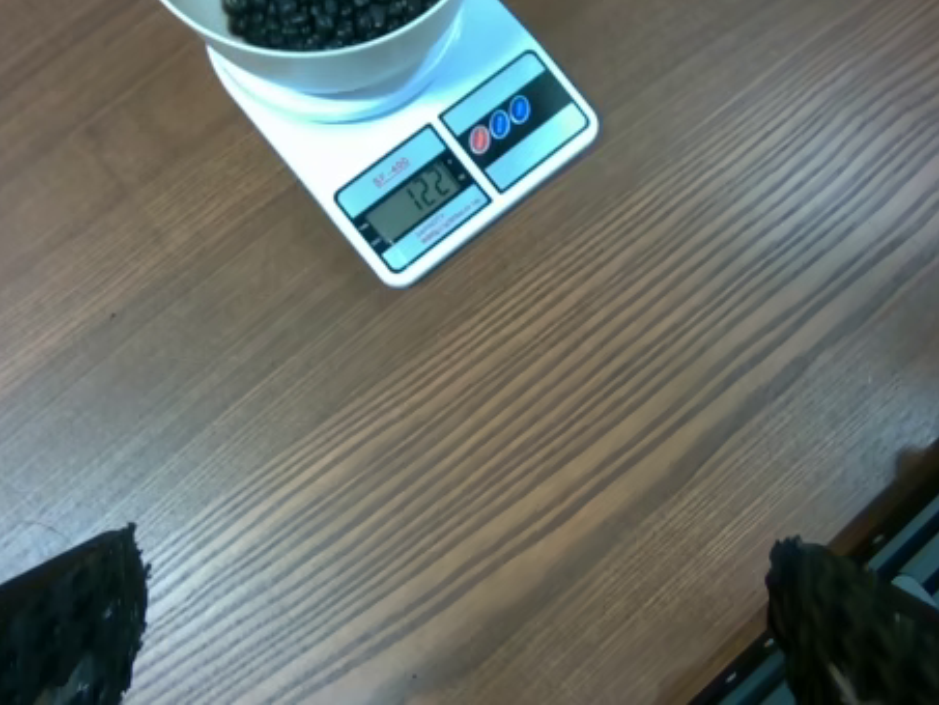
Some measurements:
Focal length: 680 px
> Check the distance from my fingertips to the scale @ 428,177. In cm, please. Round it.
Around 30 cm
